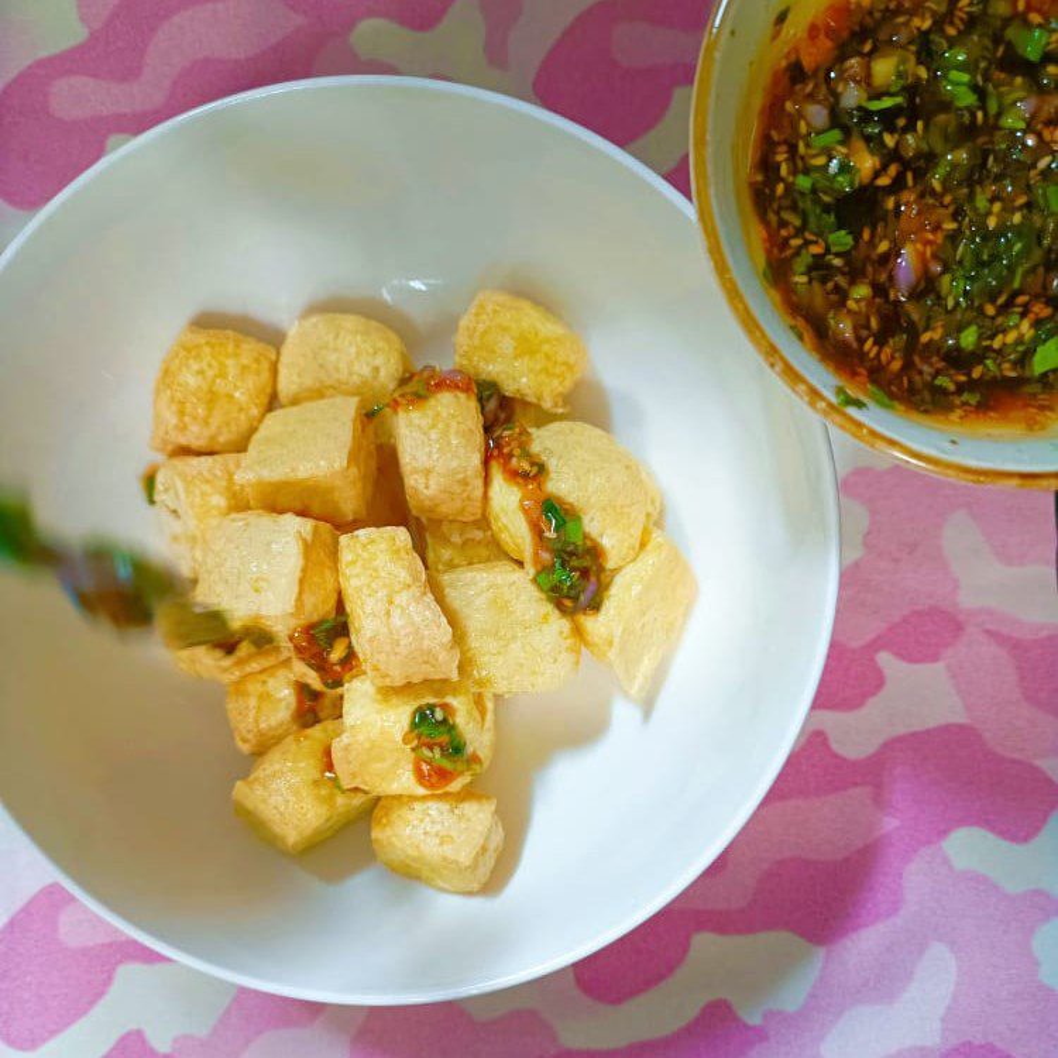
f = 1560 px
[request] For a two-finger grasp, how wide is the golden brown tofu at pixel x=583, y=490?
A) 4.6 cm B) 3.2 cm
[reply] B
